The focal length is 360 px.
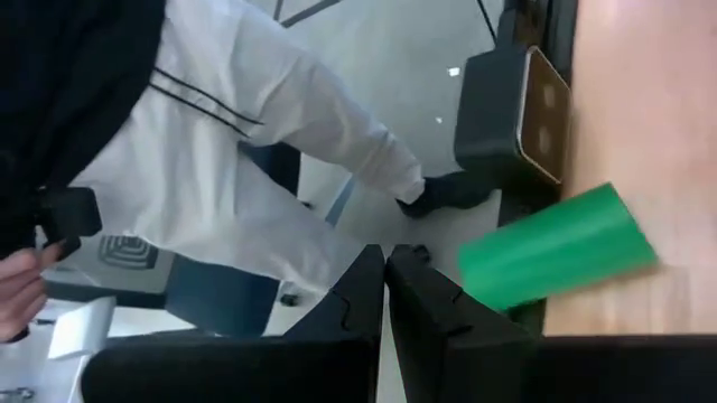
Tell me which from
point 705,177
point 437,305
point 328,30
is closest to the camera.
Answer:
point 437,305

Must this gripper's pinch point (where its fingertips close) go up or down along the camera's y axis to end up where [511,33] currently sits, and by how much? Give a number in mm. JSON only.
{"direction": "up", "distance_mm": 88}

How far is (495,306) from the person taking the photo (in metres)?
0.140

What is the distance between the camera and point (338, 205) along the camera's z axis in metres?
1.300

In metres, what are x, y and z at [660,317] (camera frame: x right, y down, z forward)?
(0.104, 0.041, 0.123)

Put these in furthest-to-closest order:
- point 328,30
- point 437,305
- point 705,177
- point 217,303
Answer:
1. point 328,30
2. point 217,303
3. point 705,177
4. point 437,305

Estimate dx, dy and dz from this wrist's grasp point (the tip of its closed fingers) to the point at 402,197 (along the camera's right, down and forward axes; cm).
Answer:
(11.8, -2.1, 91.5)

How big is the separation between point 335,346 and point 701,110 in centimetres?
16.7

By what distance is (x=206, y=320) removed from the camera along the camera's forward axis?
0.812m

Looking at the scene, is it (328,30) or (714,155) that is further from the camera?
(328,30)

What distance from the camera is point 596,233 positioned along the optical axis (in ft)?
0.387

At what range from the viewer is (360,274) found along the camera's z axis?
8.2cm

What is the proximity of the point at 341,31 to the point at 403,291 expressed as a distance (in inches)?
73.75

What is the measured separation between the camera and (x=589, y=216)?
0.120 metres

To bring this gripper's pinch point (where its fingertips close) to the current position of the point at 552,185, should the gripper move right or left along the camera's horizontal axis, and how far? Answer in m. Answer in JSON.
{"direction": "right", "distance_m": 0.066}

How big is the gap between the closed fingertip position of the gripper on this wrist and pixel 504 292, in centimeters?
5.5

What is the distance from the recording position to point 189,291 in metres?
0.895

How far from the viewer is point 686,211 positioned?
12.7cm

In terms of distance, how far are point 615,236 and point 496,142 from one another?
0.048 meters

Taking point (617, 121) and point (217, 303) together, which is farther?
point (217, 303)

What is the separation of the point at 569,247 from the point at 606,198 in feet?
0.065

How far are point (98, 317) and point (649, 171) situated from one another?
85.8cm

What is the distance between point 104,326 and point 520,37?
835mm

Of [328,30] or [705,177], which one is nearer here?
[705,177]

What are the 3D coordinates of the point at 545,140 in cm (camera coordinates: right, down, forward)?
(7.0, -2.1, 13.5)

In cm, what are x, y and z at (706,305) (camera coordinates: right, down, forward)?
(11.4, 3.5, 11.7)

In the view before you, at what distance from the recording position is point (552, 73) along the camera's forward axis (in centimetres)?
14.1
